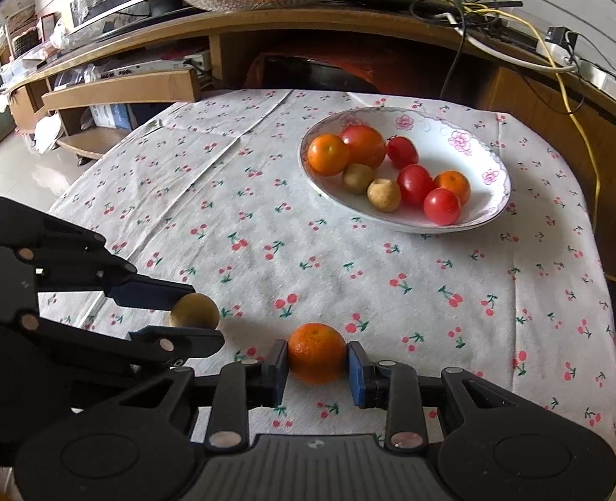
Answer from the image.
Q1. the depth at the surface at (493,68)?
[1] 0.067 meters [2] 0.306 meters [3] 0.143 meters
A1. 2

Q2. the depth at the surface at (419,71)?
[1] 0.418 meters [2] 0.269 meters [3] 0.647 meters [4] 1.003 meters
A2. 1

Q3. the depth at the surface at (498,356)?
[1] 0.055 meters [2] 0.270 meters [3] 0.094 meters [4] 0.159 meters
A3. 4

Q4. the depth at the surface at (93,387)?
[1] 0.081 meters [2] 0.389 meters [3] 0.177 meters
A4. 1

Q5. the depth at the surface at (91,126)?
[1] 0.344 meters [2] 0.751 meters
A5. 2

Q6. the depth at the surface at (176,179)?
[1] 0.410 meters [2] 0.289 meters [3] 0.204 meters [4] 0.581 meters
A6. 2

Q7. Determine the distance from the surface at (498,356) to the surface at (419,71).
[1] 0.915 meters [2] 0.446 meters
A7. 2

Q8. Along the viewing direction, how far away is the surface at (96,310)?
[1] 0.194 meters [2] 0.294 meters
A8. 1

